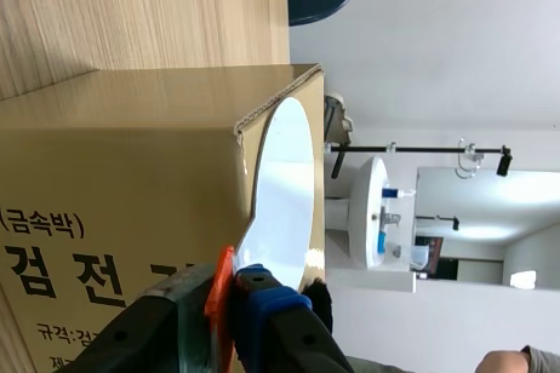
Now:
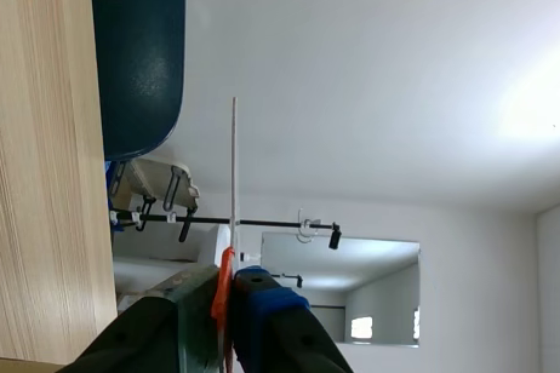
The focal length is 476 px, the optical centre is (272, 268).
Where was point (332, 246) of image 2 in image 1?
[501, 173]
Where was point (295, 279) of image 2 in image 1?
[451, 221]
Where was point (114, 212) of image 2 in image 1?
hidden
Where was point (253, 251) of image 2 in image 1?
[409, 186]
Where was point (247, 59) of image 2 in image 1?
out of view
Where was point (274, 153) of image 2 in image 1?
[436, 77]
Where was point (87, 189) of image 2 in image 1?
[275, 45]
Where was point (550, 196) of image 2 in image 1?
out of view
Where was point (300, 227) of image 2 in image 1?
[463, 152]
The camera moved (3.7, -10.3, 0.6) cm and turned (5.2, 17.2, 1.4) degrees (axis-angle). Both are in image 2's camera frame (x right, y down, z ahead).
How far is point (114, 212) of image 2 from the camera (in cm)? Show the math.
Match in image 1: hidden, so can't triangulate
Estimated depth: about 189.2 cm
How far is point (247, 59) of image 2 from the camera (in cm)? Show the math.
Match in image 1: out of view, so can't triangulate
Estimated depth: about 147.2 cm
